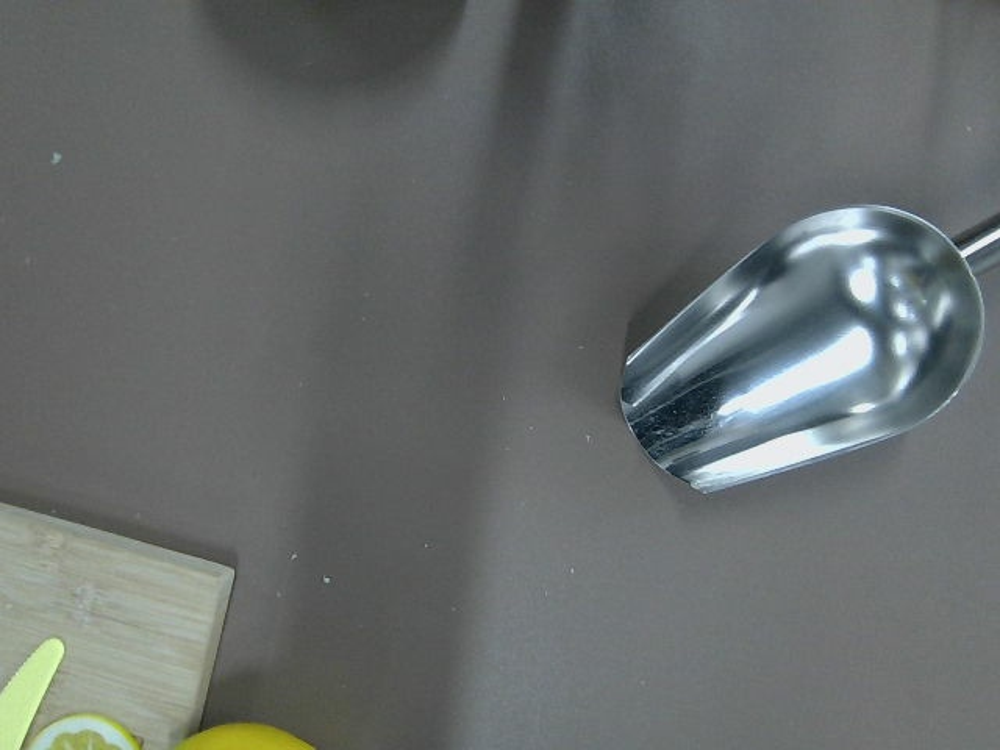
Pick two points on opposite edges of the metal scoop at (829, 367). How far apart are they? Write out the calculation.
True size ≈ 9.6 cm
Edge pixels: (784, 232), (856, 447)
Size in pixels = √((856 - 784)² + (447 - 232)²) = 227 px
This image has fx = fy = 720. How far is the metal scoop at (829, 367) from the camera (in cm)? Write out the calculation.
Depth = focal length × true size / size in pixels = 720 × 9.6 / 227 = 30.4 cm
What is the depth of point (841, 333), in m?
0.308
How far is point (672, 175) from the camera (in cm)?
33.5
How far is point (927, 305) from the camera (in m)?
0.294
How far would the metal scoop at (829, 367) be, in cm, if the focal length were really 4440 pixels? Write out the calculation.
Depth = focal length × true size / size in pixels = 4440 × 9.6 / 227 = 187.8 cm
